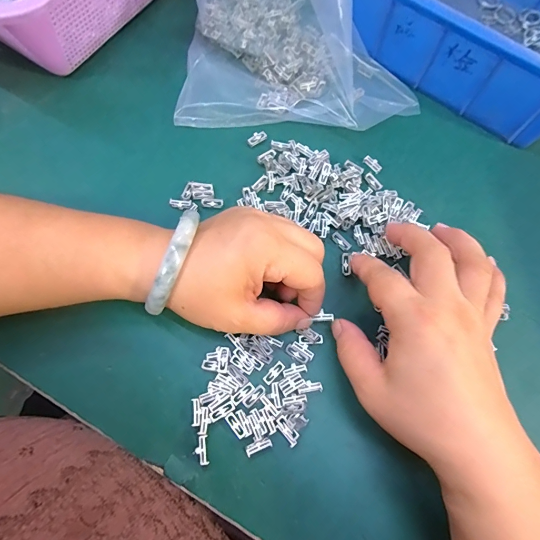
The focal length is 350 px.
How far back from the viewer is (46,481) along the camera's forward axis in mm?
173

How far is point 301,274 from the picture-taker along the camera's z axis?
203 millimetres

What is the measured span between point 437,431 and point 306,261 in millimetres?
106

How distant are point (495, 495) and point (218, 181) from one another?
257 mm

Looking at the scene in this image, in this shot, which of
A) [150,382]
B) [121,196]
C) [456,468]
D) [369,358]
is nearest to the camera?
[456,468]

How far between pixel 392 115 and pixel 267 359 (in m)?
0.231

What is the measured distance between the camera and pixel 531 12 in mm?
349

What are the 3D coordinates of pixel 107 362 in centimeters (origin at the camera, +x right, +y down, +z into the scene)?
(-10.8, 6.2, 23.4)

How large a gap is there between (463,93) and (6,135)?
15.08 inches

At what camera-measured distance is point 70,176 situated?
0.284 meters

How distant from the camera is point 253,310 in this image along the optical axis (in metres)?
0.210

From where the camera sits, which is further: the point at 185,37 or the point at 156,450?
the point at 185,37

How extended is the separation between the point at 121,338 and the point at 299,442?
0.137 m

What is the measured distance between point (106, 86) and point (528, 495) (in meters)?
0.397

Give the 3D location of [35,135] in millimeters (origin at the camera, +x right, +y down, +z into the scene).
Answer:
(-192, -110, 290)

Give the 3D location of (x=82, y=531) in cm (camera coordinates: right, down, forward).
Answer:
(-8.7, 12.1, 16.4)

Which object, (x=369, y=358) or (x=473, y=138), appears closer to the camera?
(x=369, y=358)

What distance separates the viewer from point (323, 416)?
0.230 m

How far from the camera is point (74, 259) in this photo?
0.197 m

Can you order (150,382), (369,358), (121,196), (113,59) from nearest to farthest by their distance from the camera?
(369,358), (150,382), (121,196), (113,59)

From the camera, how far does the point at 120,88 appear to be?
30.7 cm

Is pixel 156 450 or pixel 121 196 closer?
pixel 156 450

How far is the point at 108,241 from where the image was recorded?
20.5 cm
